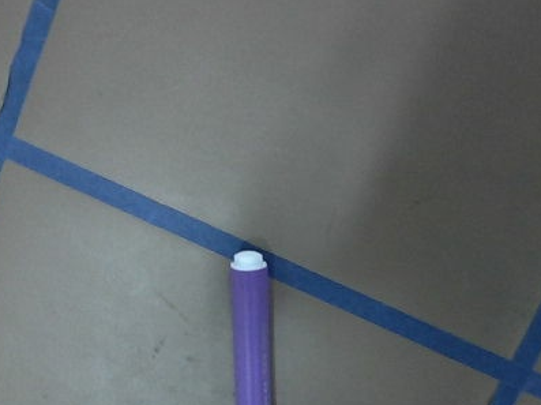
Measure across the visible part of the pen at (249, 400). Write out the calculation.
Actual span ≈ 1.5 cm
Endpoints: (236, 401), (270, 400)
Span in pixels = √((270 − 236)² + (401 − 400)²) = 34 px
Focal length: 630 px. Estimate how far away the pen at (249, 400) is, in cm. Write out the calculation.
Distance from the camera = focal length × actual span / span in pixels = 630 × 1.5 / 34 = 27.8 cm
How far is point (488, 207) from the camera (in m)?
0.261
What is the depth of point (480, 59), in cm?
25.0
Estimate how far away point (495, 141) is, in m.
0.256
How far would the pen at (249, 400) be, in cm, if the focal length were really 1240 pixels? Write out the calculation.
Distance from the camera = focal length × actual span / span in pixels = 1240 × 1.5 / 34 = 54.7 cm
